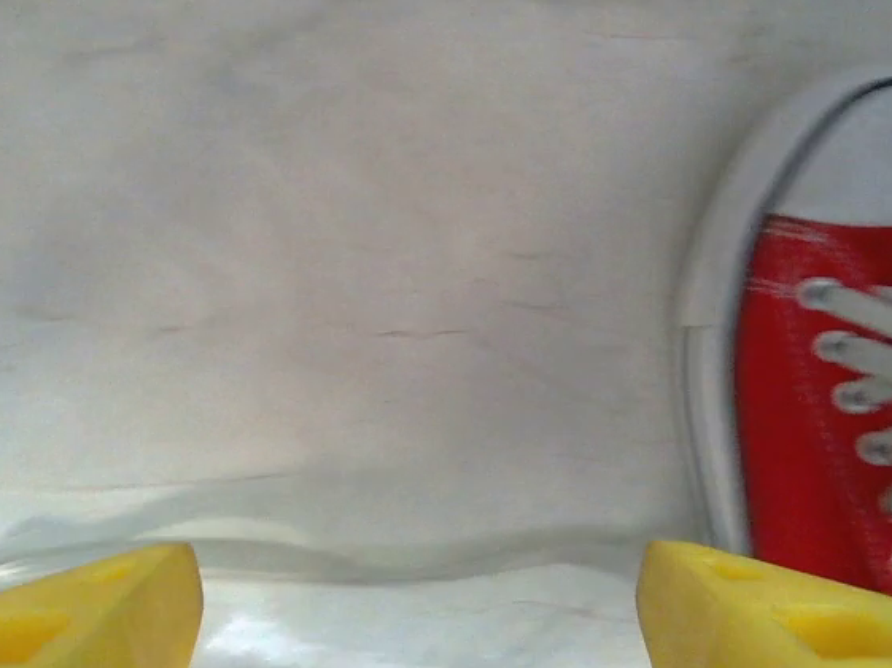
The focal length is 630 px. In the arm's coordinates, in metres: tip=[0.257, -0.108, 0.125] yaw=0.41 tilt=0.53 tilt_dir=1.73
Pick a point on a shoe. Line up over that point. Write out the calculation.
Shoe: at (830, 417)
Going straight down, the gripper lands at: (367, 469)
Error right in the picture: about 0.135 m
Error up in the picture: about 0.017 m
Picture right, in the arm's axes = (cos(yaw), sin(yaw)) = (cos(0.41), sin(0.41)) = (0.917, 0.399)
Picture up, in the arm's axes = (-sin(yaw), cos(yaw)) = (-0.399, 0.917)
Move = error right * picture right + error up * picture up = 0.135 * (0.917, 0.399) + 0.017 * (-0.399, 0.917) = (0.117, 0.069) m
Goal = tip + move = (0.257, -0.108) + (0.117, 0.069) = (0.374, -0.039) m
Length of the move = sqrt(0.117^2 + 0.069^2) = 0.136 m
Lined up before moving (within 0.02 m)? 0.136 >= 0.02, so no
